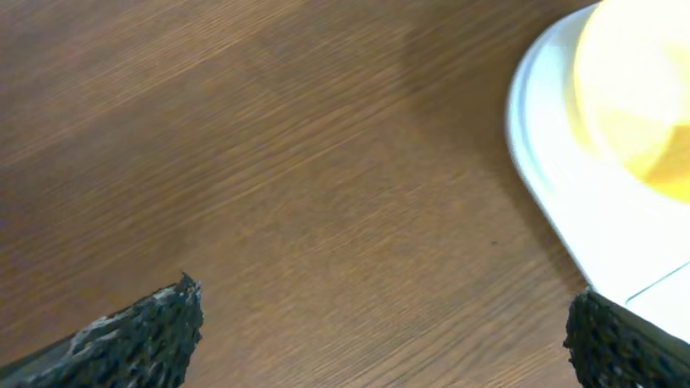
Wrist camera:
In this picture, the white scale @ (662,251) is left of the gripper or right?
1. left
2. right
2
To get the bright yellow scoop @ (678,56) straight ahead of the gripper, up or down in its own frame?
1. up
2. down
1
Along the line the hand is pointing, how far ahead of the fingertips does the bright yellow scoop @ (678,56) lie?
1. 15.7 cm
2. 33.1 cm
1
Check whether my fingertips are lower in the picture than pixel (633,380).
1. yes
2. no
2
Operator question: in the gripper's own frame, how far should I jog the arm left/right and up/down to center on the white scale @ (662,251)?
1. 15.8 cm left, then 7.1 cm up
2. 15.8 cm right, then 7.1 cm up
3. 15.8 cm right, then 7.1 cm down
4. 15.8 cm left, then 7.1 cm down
3
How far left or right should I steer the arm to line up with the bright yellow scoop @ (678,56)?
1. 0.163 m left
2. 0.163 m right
2
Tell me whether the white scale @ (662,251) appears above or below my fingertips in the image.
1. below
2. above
2
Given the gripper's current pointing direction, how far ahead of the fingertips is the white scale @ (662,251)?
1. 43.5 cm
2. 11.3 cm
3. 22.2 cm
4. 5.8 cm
2
